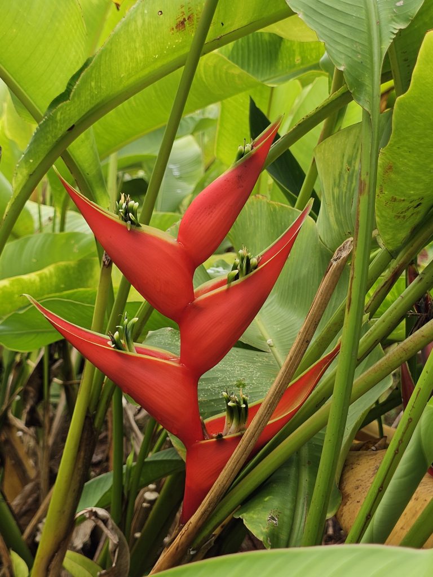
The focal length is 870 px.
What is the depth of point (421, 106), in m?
0.579
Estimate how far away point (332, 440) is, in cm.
55.9
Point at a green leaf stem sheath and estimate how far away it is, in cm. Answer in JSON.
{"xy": [347, 332], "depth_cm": 55.4}
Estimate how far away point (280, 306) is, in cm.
89.4
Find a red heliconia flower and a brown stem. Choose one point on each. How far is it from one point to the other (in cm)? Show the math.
Red heliconia flower: at (192, 316), depth ≈ 62.4 cm
Brown stem: at (261, 413), depth ≈ 60.0 cm
Gap across the image ≈ 8.2 cm
Depth gap = 62.4 − 60.0 = 2.4 cm
Distance = √(gap across the image² + depth gap²) = √(8.2² + 2.4²) = 8.5 cm
